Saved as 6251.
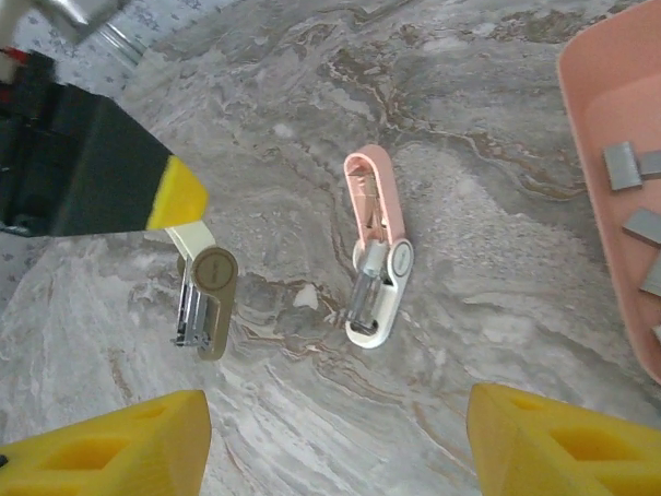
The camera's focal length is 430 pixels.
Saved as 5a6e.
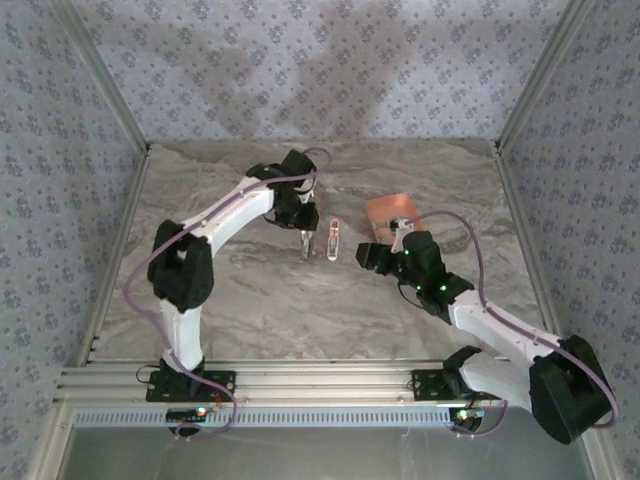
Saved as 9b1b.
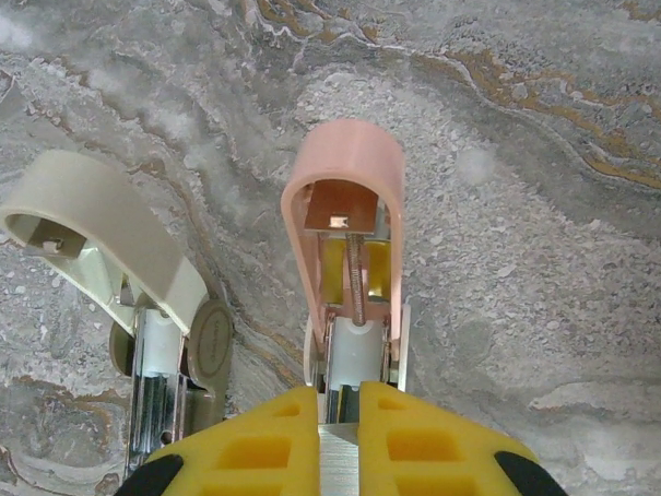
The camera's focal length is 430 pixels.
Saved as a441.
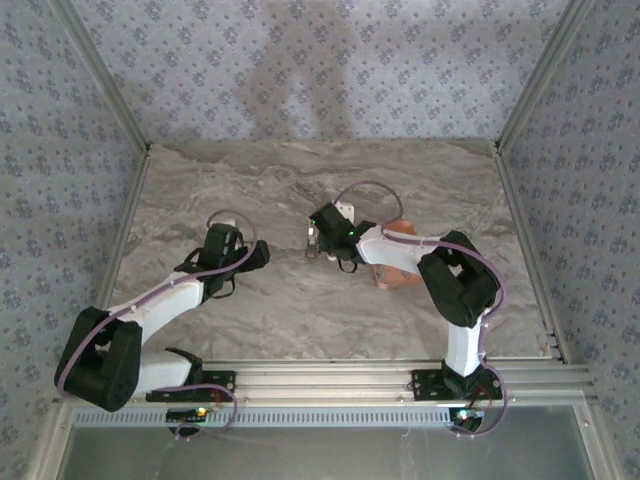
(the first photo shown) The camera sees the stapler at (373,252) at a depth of 252 mm.
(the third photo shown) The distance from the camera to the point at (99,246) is 84 mm.
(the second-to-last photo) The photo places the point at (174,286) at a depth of 108 mm.
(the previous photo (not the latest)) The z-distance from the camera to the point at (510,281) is 129 mm.
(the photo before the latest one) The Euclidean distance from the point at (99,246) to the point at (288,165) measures 76 mm.
